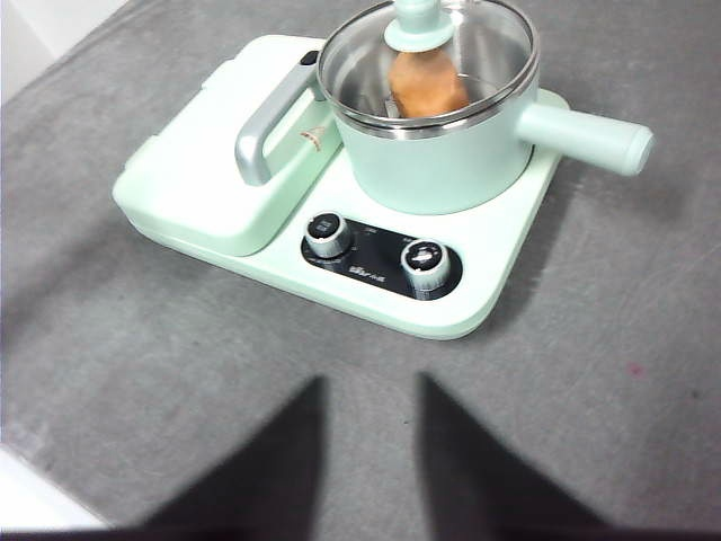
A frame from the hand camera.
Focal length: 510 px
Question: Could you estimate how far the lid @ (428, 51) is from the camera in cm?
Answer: 35.3 centimetres

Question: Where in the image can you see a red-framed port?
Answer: I can't see the red-framed port here.

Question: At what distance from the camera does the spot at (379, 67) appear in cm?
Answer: 40.3 centimetres

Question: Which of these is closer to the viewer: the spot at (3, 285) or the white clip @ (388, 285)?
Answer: I can't see the white clip here.

